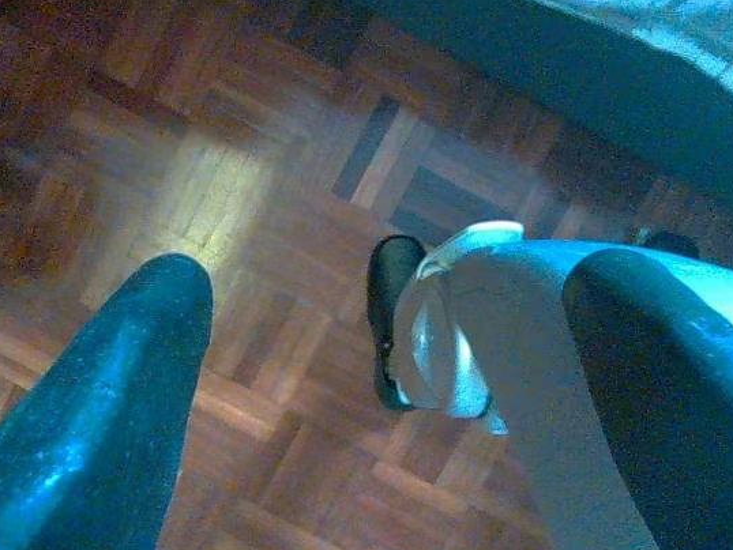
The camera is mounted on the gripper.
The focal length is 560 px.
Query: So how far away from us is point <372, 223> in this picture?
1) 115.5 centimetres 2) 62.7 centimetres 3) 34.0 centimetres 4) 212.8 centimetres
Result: 2)
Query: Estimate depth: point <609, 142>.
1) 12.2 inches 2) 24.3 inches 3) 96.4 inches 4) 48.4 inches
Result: 2)
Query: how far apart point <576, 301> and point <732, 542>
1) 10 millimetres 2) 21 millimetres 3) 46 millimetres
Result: 3)
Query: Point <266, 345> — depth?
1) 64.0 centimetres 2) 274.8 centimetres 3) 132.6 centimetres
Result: 1)
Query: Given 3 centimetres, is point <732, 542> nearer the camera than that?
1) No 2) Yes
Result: 1)
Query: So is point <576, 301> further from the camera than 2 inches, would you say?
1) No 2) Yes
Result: 2)
